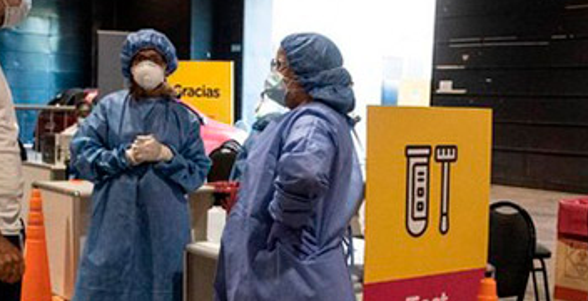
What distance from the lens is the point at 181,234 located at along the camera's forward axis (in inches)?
135

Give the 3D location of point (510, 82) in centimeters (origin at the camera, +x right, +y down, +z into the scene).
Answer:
(296, -93, 1098)

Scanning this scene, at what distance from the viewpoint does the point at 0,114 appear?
2.15 meters

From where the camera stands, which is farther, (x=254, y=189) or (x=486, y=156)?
(x=486, y=156)

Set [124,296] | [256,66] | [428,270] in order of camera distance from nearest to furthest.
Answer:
[428,270] → [124,296] → [256,66]

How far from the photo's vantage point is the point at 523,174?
11004 mm

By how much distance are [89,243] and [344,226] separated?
4.90 feet

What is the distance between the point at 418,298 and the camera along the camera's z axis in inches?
104

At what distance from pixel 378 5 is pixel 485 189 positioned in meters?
13.9

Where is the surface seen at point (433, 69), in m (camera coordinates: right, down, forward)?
(2.10, -1.22, 12.10)

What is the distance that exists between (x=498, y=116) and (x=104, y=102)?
852 centimetres

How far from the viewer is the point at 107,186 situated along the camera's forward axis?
341cm

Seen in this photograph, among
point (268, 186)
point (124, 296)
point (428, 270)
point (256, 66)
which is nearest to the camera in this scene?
point (268, 186)

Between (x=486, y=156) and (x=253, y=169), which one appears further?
(x=486, y=156)

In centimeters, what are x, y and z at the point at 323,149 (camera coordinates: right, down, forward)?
(8, 0, 219)

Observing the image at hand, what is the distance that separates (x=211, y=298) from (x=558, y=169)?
8115 mm

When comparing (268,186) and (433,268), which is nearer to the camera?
(268,186)

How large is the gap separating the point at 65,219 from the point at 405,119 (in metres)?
3.18

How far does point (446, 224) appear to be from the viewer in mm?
2699

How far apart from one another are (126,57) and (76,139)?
1.32 feet

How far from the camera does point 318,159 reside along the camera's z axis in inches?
85.1

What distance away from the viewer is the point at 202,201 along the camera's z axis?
4.87 meters

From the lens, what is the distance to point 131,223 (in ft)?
11.0
